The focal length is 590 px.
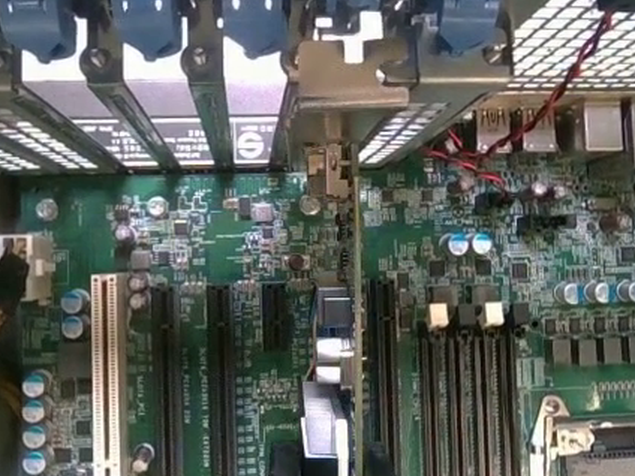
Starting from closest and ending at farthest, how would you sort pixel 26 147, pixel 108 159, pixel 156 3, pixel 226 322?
pixel 156 3 → pixel 26 147 → pixel 108 159 → pixel 226 322

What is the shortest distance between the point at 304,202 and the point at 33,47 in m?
0.135

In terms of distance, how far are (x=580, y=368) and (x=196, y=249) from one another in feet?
0.521

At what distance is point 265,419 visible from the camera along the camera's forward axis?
22.4 cm

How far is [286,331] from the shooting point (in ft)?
0.739

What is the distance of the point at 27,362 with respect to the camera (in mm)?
214

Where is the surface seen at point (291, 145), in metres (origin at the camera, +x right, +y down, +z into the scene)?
(-0.008, -0.028, 0.181)

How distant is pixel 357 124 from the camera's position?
0.483ft

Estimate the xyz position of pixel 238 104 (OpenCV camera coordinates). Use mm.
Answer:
(-19, -32, 140)

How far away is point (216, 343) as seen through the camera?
0.223 meters

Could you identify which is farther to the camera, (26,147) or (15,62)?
(26,147)

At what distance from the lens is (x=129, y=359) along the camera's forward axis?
218mm

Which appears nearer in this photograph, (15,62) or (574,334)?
(15,62)

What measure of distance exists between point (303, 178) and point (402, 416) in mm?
100

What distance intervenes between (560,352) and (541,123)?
88 mm

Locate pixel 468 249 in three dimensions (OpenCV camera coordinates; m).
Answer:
(0.059, 0.004, 0.237)

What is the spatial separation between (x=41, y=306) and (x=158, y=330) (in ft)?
0.148

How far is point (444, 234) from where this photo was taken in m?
0.237

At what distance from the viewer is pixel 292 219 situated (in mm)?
230

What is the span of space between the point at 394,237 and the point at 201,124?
4.07 inches

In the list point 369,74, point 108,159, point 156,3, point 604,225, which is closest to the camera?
point 156,3

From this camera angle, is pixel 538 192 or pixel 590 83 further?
pixel 538 192

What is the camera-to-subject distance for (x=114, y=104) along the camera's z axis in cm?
13.1
